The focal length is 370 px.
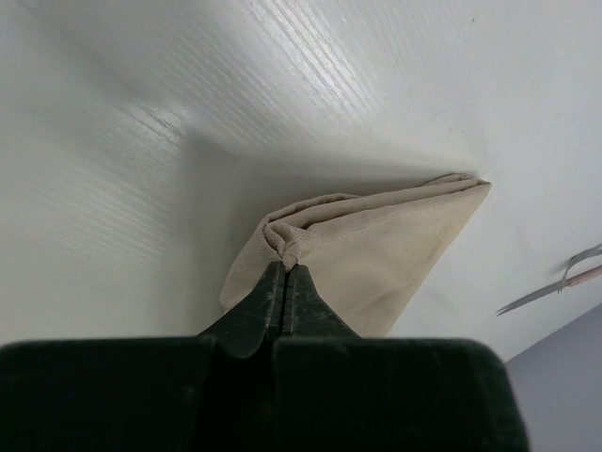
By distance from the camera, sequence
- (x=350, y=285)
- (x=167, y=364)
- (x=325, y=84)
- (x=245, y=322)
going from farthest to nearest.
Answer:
1. (x=350, y=285)
2. (x=325, y=84)
3. (x=245, y=322)
4. (x=167, y=364)

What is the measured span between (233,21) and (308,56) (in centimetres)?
3.6

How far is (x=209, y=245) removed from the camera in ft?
0.714

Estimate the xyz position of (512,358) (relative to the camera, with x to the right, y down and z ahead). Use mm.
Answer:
(411, 250, 718)

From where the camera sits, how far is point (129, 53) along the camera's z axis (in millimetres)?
137

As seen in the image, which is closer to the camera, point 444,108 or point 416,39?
point 416,39

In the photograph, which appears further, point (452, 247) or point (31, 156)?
point (452, 247)

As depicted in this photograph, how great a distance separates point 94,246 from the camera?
18.9 centimetres

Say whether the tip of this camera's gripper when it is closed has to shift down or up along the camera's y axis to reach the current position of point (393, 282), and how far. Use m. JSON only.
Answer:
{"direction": "down", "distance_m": 0.027}

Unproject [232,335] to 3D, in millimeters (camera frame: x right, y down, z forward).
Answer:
(-15, 22, 78)

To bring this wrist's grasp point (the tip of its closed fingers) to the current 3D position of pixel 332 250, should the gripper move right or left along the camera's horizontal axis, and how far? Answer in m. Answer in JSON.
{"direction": "right", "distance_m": 0.023}

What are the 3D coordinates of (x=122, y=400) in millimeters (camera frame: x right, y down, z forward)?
(-15, 14, 31)

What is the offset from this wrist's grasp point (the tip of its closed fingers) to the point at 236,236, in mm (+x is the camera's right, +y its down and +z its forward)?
(-34, -13, 72)

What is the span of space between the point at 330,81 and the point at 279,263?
92 millimetres

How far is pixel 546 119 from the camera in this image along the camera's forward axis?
0.827 ft

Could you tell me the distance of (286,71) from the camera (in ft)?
0.537

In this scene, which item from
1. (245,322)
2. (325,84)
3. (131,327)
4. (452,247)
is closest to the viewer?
(245,322)

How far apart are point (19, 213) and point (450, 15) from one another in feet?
0.718

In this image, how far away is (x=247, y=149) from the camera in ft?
0.602

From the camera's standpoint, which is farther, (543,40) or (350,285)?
(350,285)

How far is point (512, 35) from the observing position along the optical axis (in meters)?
0.194

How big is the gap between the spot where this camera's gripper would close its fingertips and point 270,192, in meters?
0.070

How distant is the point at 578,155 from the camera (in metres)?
0.299

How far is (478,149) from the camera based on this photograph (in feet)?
0.813

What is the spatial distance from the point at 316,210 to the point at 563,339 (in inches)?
29.03

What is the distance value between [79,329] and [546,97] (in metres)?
0.332

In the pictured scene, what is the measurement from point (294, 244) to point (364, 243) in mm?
85
